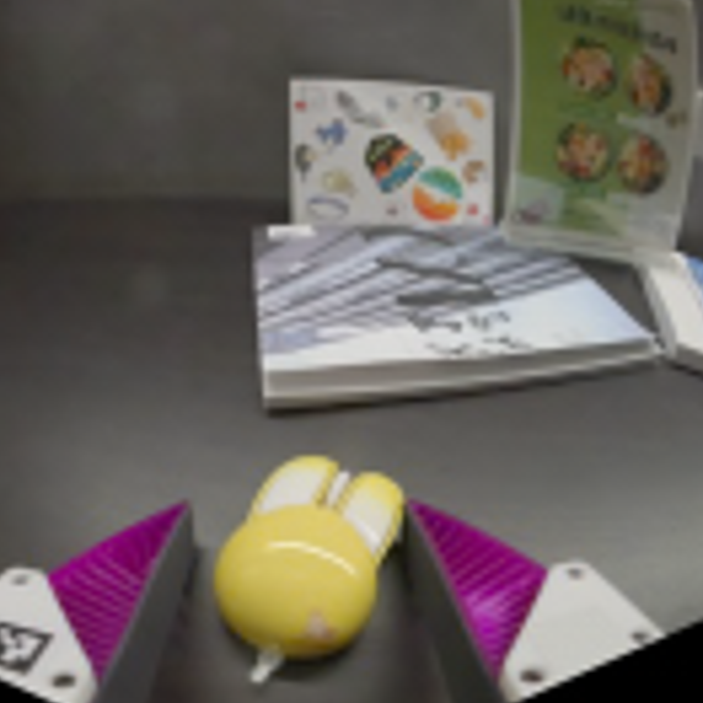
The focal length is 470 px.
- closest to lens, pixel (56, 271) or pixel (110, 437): Pixel (110, 437)
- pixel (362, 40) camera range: 41.2cm
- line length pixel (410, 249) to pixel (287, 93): 22.5cm
